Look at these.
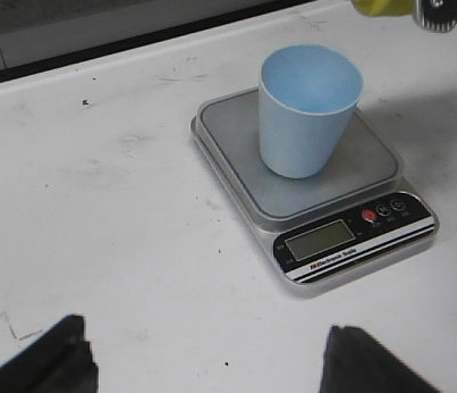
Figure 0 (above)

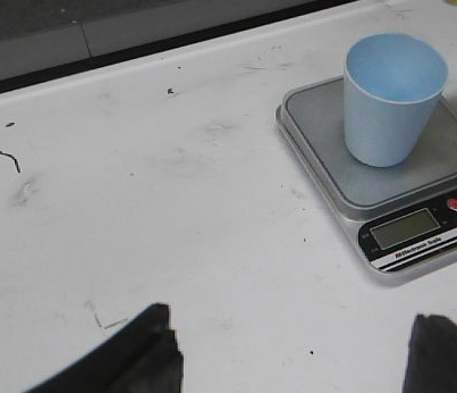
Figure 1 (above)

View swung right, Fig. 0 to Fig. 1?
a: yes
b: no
b
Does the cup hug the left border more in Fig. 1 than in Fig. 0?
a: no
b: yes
a
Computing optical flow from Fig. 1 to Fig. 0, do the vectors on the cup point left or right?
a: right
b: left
b
